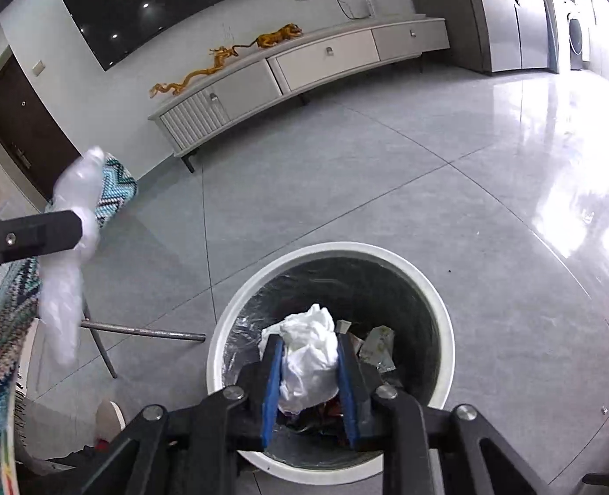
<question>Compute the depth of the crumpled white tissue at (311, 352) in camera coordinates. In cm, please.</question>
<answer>Depth: 10.5cm.</answer>
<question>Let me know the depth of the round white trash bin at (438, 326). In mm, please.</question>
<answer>200mm, roughly.</answer>
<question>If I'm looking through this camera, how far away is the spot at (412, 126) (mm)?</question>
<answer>Around 895mm.</answer>
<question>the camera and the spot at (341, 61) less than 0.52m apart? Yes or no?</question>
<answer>no</answer>
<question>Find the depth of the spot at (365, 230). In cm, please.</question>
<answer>Maybe 65.0cm.</answer>
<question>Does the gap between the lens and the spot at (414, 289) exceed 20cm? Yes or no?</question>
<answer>yes</answer>
